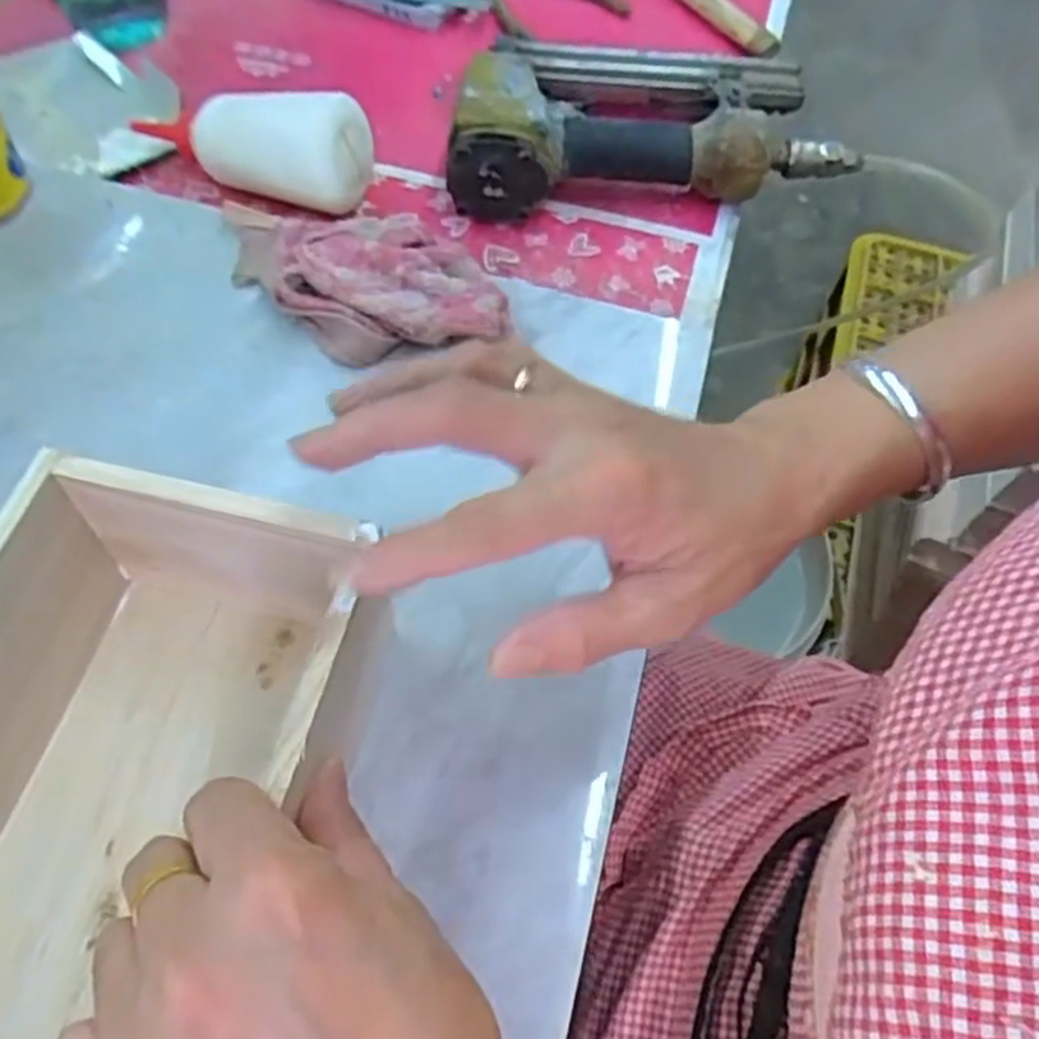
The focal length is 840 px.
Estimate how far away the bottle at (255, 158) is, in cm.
51.5
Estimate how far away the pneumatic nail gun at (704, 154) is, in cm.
53.7
